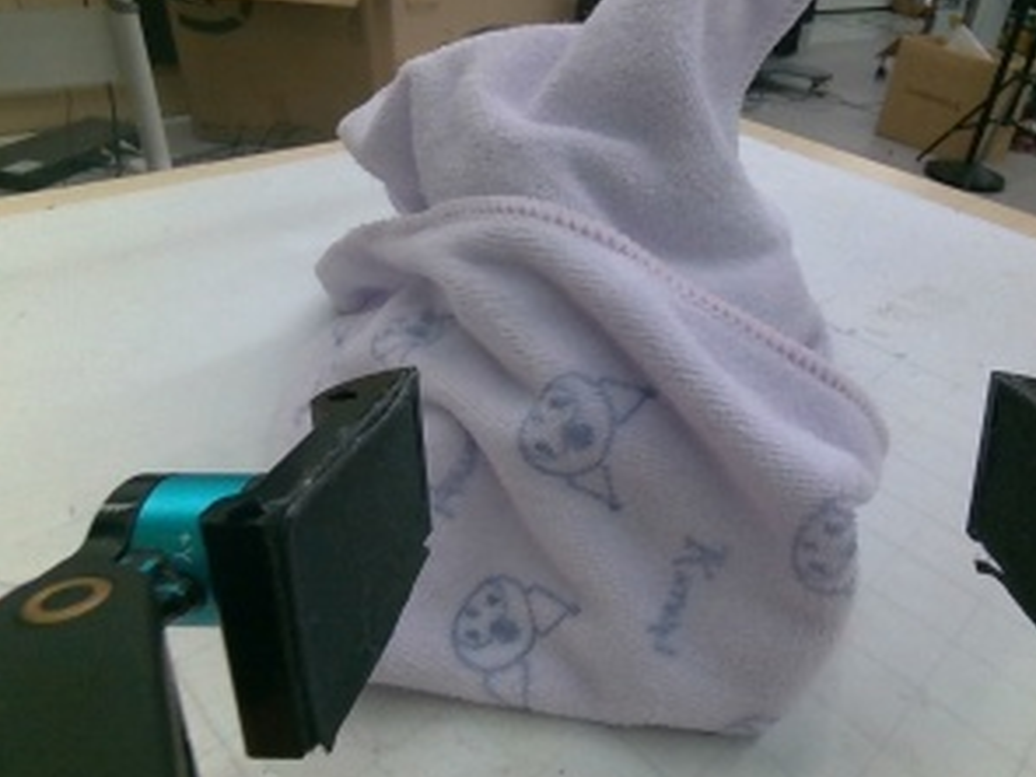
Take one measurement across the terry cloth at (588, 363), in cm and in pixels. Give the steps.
True span ~ 16.7 cm
Edge pixels: (544, 29), (636, 723)
Span in pixels = sqrt((636 - 544)**2 + (723 - 29)**2) = 700 px
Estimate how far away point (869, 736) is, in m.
0.166
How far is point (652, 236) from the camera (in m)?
0.174
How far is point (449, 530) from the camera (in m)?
0.167
